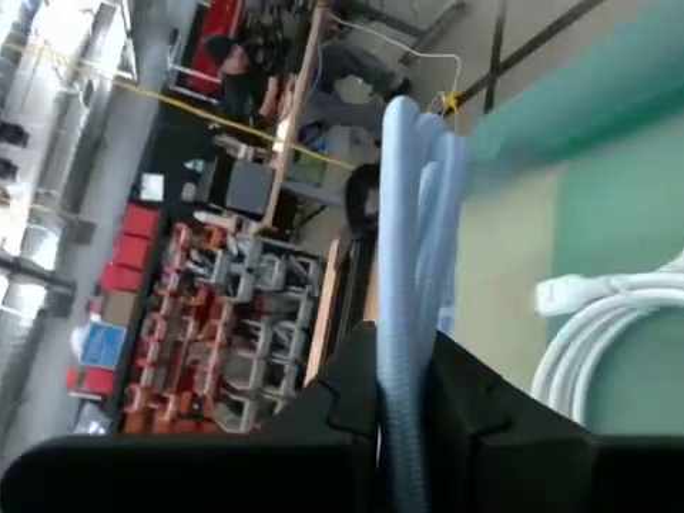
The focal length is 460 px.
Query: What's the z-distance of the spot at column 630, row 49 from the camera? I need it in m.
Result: Its depth is about 0.199 meters.
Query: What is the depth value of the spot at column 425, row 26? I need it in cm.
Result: Maybe 262.5 centimeters.
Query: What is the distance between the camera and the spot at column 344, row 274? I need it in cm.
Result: Somewhere near 60.5 centimeters.
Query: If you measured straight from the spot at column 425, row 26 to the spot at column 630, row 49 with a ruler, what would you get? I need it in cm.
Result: Roughly 274.2 centimeters.
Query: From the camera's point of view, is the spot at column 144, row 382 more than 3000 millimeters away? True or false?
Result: false
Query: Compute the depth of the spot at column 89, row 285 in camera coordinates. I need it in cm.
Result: It's 411.4 centimeters away.
